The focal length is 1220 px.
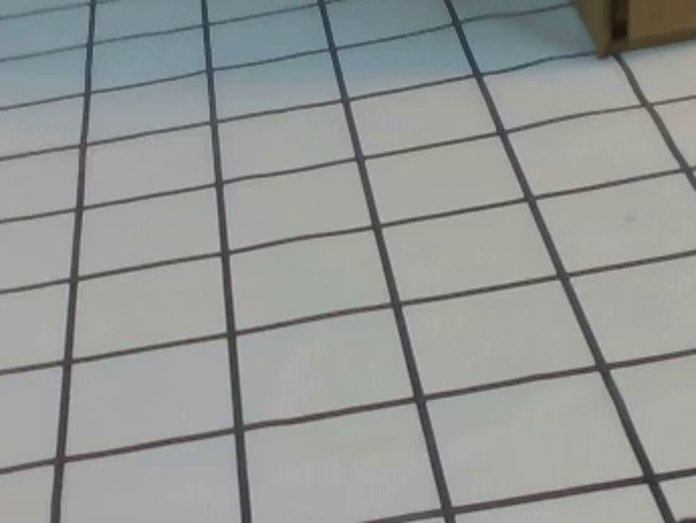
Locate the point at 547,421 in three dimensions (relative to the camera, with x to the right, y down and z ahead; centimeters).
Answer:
(4.8, 3.9, 29.6)

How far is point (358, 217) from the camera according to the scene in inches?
14.76

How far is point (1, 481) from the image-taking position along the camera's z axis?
1.005ft

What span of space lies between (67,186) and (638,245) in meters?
0.188

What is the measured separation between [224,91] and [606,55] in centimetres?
13.4

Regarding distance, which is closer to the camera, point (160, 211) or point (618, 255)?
point (618, 255)

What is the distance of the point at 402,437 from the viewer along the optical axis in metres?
0.299

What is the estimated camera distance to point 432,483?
286 millimetres

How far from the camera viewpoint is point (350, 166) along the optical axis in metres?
0.398

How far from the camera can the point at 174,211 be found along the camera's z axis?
0.393 m

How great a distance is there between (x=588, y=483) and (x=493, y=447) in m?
0.024

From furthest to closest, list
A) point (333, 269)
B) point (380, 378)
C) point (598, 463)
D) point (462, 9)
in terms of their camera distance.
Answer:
point (462, 9)
point (333, 269)
point (380, 378)
point (598, 463)

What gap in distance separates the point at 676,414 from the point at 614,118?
0.435 feet

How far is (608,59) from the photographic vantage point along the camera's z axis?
1.396ft

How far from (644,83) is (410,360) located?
0.479 ft

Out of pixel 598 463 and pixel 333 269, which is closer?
pixel 598 463

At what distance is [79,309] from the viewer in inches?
14.14

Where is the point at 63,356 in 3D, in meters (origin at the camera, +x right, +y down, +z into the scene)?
(-0.080, 0.027, 0.343)

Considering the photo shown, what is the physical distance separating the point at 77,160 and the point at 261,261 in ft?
0.321

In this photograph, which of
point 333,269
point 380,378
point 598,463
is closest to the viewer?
point 598,463

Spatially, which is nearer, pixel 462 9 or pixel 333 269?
pixel 333 269

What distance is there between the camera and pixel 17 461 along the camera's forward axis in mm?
312

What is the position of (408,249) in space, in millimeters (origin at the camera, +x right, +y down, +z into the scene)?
(18, -3, 359)
